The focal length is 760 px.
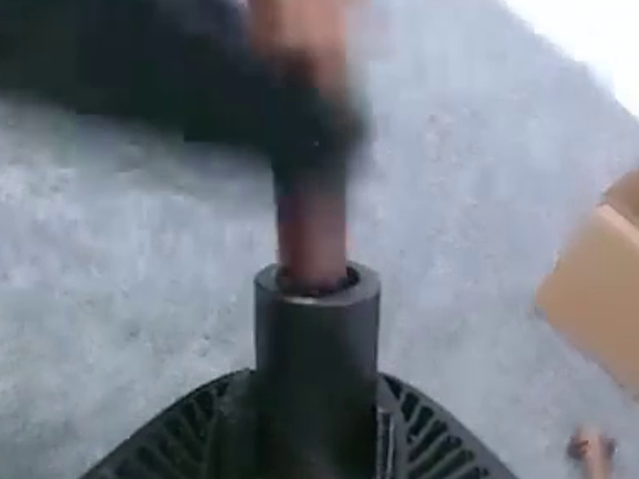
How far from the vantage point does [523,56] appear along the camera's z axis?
0.550 metres

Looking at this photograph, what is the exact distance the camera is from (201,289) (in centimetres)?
33.1

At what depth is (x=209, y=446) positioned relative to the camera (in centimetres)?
10.5

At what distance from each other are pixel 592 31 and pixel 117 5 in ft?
1.812

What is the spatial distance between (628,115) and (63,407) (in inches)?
16.87

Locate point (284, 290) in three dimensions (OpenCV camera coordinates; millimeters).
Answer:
(-5, 8, 112)

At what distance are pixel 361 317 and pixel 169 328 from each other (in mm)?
213

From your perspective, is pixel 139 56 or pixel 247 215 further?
pixel 247 215

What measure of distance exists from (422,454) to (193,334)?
217 millimetres

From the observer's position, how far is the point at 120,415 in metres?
0.281

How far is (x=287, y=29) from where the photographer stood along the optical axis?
82 mm

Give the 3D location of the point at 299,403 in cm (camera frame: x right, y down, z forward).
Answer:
(-0.3, 2.5, 11.4)

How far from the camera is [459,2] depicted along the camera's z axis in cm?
58.0

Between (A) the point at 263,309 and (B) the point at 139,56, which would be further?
(A) the point at 263,309

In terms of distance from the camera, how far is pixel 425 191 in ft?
1.361

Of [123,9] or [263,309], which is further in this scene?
[263,309]

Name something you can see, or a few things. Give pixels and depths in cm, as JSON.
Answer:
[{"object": "black sleeve", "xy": [316, 388], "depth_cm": 11.3}]

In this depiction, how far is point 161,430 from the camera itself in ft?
0.350
